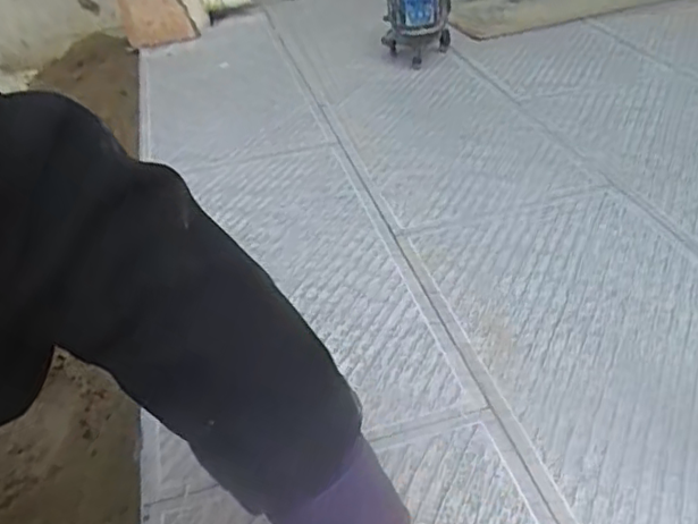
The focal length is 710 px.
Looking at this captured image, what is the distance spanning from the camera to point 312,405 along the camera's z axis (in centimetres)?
39.1

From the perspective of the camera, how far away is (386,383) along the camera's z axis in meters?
0.67

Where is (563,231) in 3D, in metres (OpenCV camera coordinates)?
(0.260, -0.037, 0.848)

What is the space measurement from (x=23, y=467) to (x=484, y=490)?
1.519 ft

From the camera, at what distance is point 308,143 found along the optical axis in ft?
3.65

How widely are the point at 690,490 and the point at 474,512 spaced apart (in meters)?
0.17

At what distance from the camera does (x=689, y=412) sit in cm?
60.0

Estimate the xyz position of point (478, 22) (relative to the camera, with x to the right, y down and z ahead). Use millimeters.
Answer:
(276, -512, 1507)

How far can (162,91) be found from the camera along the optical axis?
1.41 meters

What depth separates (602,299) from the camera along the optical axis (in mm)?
735

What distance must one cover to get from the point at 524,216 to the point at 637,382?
298mm

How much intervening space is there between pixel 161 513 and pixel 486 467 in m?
0.26

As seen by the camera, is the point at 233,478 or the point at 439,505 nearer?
the point at 233,478

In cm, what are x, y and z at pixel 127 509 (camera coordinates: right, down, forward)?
(-17.9, 20.2, 59.0)

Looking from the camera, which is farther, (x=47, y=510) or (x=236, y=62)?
(x=236, y=62)

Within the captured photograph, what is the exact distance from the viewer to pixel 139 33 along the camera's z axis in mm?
1547

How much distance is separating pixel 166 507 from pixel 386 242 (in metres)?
0.41

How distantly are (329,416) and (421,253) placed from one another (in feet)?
1.52

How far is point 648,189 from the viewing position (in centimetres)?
90.4

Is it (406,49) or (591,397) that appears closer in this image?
(591,397)

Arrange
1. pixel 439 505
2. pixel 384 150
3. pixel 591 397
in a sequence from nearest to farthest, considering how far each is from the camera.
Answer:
pixel 439 505
pixel 591 397
pixel 384 150

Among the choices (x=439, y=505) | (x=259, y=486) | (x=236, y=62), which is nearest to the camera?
(x=259, y=486)

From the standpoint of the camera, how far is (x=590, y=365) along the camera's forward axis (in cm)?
65.9
